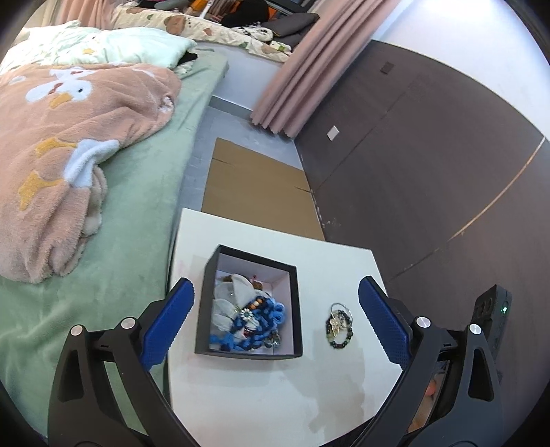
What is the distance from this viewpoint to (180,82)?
451 millimetres

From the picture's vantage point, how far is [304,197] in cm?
136.4

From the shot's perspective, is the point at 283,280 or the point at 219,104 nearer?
the point at 283,280

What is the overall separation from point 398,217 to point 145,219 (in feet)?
2.991

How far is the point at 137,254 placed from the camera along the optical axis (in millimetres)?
225

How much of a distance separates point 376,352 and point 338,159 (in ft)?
3.788

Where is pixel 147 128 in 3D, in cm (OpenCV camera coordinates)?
(-25.8, -18.7, 34.0)

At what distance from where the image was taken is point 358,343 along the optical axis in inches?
12.30

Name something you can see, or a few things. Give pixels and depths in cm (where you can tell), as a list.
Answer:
- dark wall panel (429, 154): 71.0 cm
- black open box (247, 352)
- white table (275, 395): 20.0 cm
- pink blanket (68, 137)
- green sheet (137, 213): 25.6 cm

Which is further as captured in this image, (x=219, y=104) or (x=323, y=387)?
(x=219, y=104)

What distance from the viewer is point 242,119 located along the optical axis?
5.318 ft

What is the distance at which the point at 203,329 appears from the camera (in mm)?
178

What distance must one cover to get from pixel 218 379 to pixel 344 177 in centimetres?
118.6

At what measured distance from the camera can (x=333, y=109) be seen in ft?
4.606

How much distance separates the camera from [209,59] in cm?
91.0

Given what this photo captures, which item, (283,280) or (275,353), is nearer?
(275,353)

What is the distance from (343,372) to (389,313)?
0.284m

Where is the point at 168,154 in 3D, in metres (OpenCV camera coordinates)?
(-0.206, -0.128, 0.359)
